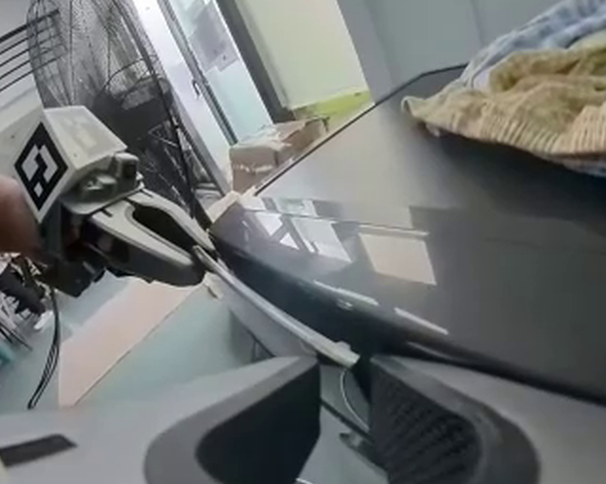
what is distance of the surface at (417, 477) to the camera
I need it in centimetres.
7.6 centimetres
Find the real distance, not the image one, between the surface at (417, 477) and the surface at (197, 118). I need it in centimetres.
311.8 centimetres
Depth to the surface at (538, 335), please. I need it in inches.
2.5 inches
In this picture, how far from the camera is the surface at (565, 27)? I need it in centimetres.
11.0 centimetres
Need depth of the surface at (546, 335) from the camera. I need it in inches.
2.5 inches
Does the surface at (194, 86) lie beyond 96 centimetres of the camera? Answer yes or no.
yes
